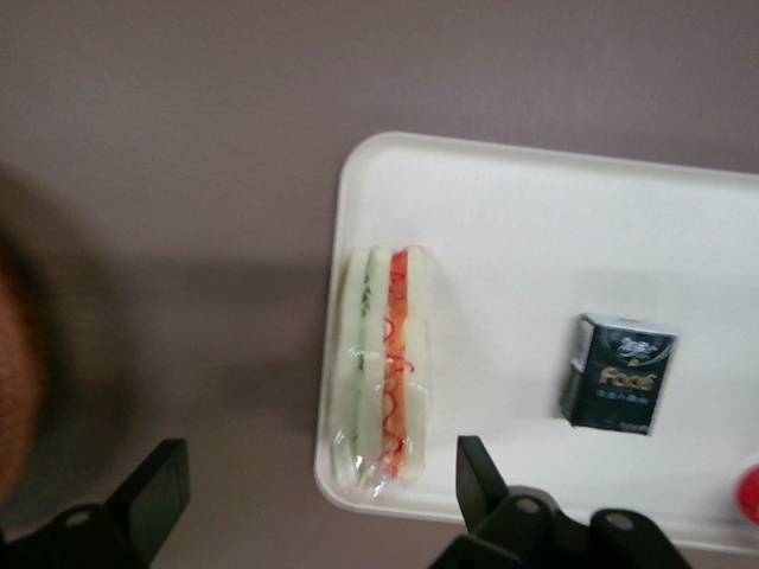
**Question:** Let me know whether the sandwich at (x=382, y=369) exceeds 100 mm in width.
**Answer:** No.

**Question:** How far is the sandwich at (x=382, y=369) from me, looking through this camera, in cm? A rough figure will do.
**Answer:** 25

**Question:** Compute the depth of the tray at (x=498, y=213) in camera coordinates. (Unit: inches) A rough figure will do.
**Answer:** 12

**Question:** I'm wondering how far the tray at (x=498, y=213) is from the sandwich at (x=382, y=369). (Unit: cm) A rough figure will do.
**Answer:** 13

